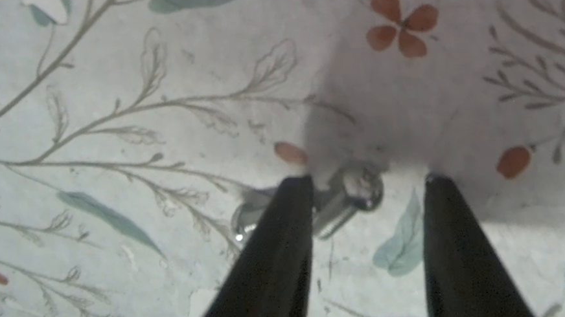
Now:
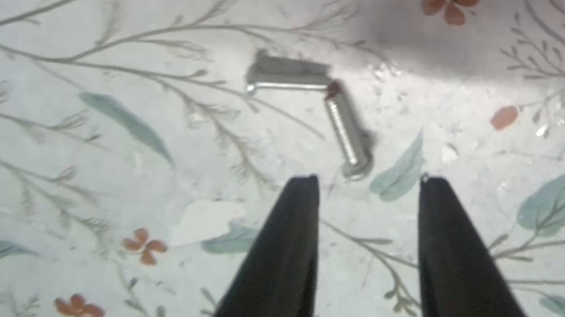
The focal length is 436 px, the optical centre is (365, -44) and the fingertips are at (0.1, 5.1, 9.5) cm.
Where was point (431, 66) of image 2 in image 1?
[403, 111]
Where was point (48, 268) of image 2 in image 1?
out of view
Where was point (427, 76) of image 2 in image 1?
[400, 124]
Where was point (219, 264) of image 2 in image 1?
out of view
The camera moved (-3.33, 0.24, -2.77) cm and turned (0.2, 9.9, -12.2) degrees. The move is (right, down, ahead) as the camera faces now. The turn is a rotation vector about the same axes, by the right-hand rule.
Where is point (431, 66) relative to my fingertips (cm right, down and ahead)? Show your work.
Match in image 1: (403, 111)
Lens distortion: small
Without the rotation = (403, 111) rotated by (-0.2, -9.9, 12.2) degrees = (294, 110)
Parallax in x = 294 - 431 = -137 px
Pixels from centre = 294 - 365 = -71 px
Depth = (focal length * move right - pixels from centre * move ahead) / parallax = (436 * (-3.33) - (-71) * (-2.77)) / (-137) = (-1451.88 - 196.67) / (-137) = -1648.55 / (-137) = 12.0 cm
Right of the camera: about 1.8 cm
Down from the camera: about 2.8 cm
Offset = (right, down, depth) - fingertips = (1.8, 2.8, 12.0) - (0.1, 5.1, 9.5) = (1.7, -2.3, 2.5) cm
Is that point where the fingertips would close? no
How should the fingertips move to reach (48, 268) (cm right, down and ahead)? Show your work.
Match in image 1: out of view, so can't triangulate
Depth by eye: about 16.1 cm
Right of the camera: about -11.8 cm
Down from the camera: about 10.8 cm
Offset = (right, down, depth) - fingertips = (-11.8, 10.8, 16.1) - (0.1, 5.1, 9.5) = (-11.9, 5.7, 6.6) cm
Is that point where the fingertips would close? no
